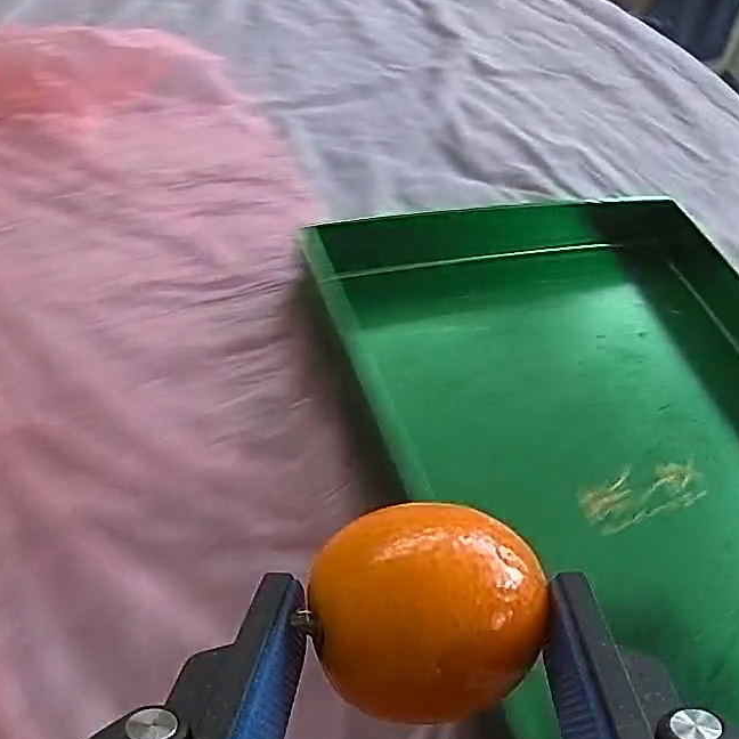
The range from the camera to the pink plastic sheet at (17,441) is 9 in.
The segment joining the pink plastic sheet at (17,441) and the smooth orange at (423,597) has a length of 8 in.
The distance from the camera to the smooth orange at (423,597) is 4 in.
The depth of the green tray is 13 in.
